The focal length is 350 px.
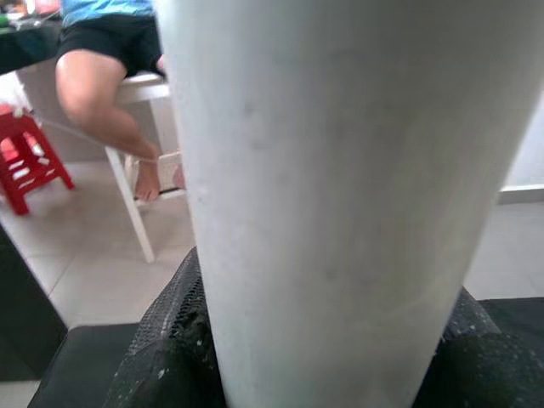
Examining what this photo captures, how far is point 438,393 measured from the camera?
0.060 metres

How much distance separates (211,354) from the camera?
0.203 feet

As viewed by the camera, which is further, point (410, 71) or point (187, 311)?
point (187, 311)

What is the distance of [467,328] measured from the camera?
6.2 cm

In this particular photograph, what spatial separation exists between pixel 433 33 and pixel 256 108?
0.069ft

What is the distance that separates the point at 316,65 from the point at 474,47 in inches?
0.68

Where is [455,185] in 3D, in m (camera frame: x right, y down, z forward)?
(0.025, -0.003, 0.046)

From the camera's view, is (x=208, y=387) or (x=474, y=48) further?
(x=208, y=387)

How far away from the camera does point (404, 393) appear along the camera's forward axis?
0.060 metres

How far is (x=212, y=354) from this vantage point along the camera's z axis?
0.204 feet

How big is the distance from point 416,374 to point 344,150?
0.139 feet

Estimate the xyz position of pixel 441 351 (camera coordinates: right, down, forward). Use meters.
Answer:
(0.030, 0.025, 0.060)

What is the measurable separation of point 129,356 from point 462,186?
5.8 centimetres

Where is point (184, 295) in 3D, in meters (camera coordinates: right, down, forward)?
(-0.016, 0.017, 0.066)

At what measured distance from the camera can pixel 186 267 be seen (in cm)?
7.5

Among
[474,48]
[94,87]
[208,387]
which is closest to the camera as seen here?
[474,48]

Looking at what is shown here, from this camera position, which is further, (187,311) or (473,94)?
(187,311)

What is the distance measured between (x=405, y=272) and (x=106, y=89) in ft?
3.509

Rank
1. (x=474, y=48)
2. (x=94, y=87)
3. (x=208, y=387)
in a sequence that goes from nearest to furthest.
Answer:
(x=474, y=48) < (x=208, y=387) < (x=94, y=87)

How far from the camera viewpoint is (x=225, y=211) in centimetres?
5.2

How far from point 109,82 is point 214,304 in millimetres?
1060

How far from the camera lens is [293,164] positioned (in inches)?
1.74

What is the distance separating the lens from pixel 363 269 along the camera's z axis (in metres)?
0.051
